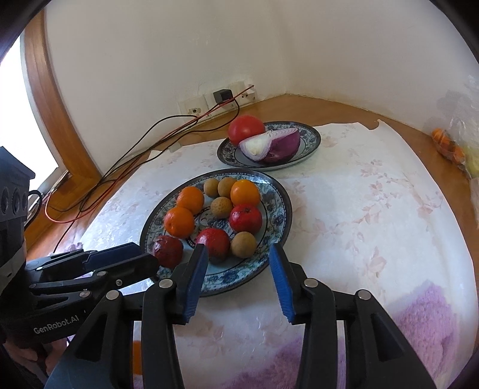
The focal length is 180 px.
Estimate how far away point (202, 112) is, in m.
0.550
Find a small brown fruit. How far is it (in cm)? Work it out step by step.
Pixel: (243, 243)
Endpoints: (237, 257), (249, 232)
Size in pixels = √((249 − 237)² + (257 − 232)²) = 28 px
True size ≈ 2.3 cm
Distance = focal length × true size / size in pixels = 180 × 2.3 / 28 = 14.8 cm
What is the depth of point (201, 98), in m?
0.522
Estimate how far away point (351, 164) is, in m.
0.219
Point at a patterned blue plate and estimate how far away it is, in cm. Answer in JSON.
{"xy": [235, 272], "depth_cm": 15.0}
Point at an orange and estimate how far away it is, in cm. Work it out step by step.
Pixel: (245, 192)
Endpoints: (230, 192), (259, 192)
Size in pixels = 259 − 230 = 29 px
True size ≈ 3.0 cm
Distance = focal length × true size / size in pixels = 180 × 3.0 / 29 = 18.6 cm
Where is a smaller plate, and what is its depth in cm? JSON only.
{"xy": [230, 154], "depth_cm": 31.2}
